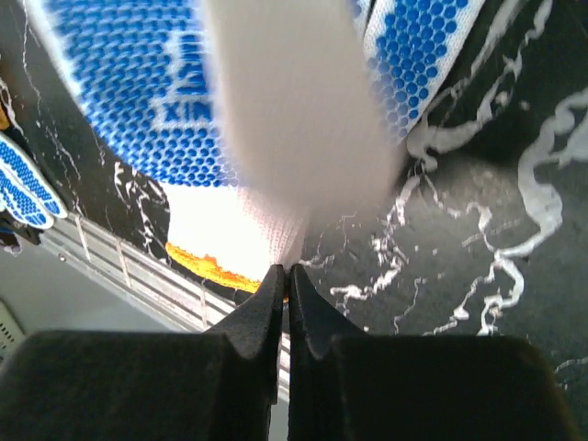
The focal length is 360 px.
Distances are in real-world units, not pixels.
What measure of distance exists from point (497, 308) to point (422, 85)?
110 millimetres

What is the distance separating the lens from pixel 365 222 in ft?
0.575

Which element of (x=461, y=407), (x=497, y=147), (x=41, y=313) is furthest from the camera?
(x=41, y=313)

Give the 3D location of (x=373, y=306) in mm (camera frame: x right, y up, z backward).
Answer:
(45, -47, -206)

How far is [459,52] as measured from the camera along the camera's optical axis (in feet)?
0.386

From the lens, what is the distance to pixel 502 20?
4.25 inches

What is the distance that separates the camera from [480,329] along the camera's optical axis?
0.589 feet

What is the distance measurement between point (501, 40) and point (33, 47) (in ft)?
0.823

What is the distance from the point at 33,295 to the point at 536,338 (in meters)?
0.619

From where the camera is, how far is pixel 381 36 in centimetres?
12.1

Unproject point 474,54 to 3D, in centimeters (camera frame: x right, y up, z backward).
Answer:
(5.9, 5.5, -11.6)

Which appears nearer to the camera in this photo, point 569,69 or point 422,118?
point 569,69

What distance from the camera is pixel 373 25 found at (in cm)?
12.0

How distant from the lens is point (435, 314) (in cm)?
18.8

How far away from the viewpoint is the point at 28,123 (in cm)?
26.8

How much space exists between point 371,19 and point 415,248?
10.0 centimetres

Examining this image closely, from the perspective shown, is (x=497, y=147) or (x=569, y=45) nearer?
(x=569, y=45)
